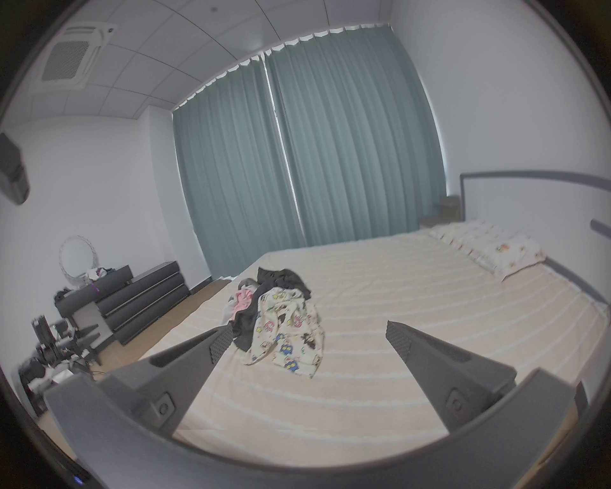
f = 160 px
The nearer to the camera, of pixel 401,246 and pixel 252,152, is pixel 401,246.
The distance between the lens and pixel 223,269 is 2.4 m.
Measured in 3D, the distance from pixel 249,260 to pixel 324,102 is 2.1 m.
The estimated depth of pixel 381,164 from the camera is 1.5 m.
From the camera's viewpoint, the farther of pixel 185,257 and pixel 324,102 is pixel 185,257.
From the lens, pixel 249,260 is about 2.2 m away.
